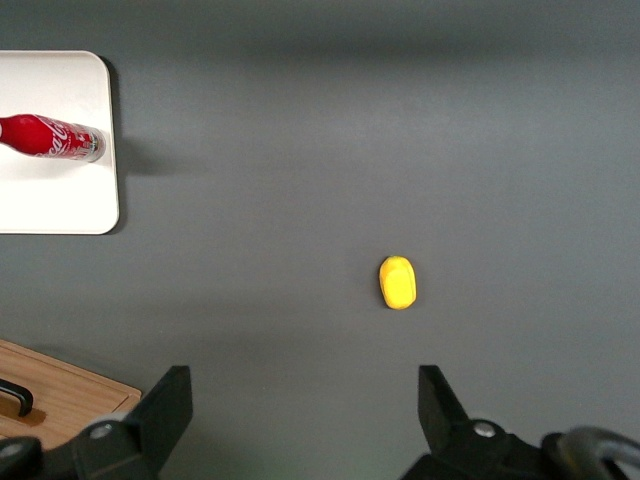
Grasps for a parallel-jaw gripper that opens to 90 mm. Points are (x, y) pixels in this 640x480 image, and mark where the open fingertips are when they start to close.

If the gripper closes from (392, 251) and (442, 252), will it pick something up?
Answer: No

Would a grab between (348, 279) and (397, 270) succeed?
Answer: No

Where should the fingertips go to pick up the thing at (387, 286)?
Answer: [[372, 284], [418, 276]]

